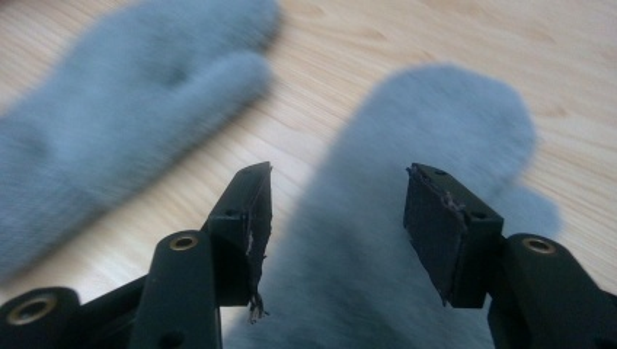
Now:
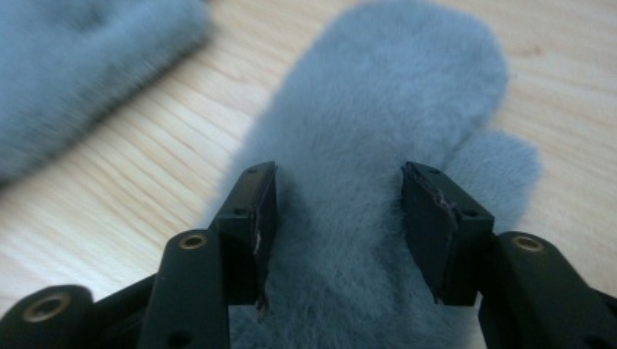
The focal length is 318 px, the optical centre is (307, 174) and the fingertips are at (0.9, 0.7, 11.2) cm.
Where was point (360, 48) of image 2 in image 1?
[404, 113]
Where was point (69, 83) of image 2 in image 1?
[158, 132]
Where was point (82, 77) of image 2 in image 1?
[168, 127]
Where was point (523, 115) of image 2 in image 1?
[548, 172]
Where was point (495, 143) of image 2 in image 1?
[522, 197]
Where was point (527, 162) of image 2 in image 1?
[550, 215]
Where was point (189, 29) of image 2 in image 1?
[255, 84]
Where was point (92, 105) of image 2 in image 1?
[176, 150]
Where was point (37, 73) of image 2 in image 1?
[136, 124]
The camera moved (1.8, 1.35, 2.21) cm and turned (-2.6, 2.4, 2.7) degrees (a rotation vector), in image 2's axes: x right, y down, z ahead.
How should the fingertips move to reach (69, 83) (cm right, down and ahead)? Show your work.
Same point in image 1: (158, 132)
Lens distortion: small
Without the rotation = (158, 132) rotated by (2.6, -2.4, -2.7) degrees = (138, 124)
Shift in x = 138 - 69 = 69 px
Pixels from centre = 138 - 307 = -169 px
Depth = (focal length · move right - pixels from centre · move ahead) / shift = (318 · 1.8 - (-169) · 2.21) / 69 = (572.4 - (-373.49)) / 69 = 945.89 / 69 = 13.7 cm
Right of the camera ≈ -10.4 cm
Down from the camera ≈ -4.0 cm
Offset = (right, down, depth) - fingertips = (-10.4, -4.0, 13.7) - (0.9, 0.7, 11.2) = (-11.3, -4.7, 2.5) cm
Between the fingers? no
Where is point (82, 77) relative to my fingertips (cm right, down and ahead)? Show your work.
Same point in image 1: (168, 127)
Lens distortion: small
Without the rotation = (168, 127) rotated by (2.6, -2.4, -2.7) degrees = (148, 118)
Shift in x = 148 - 82 = 66 px
Pixels from centre = 148 - 307 = -159 px
Depth = (focal length · move right - pixels from centre · move ahead) / shift = (318 · 1.8 - (-159) · 2.21) / 66 = (572.4 - (-351.39)) / 66 = 923.79 / 66 = 14.0 cm
Right of the camera ≈ -10.1 cm
Down from the camera ≈ -4.3 cm
Offset = (right, down, depth) - fingertips = (-10.1, -4.3, 14.0) - (0.9, 0.7, 11.2) = (-11.0, -5.0, 2.8) cm
Between the fingers? no
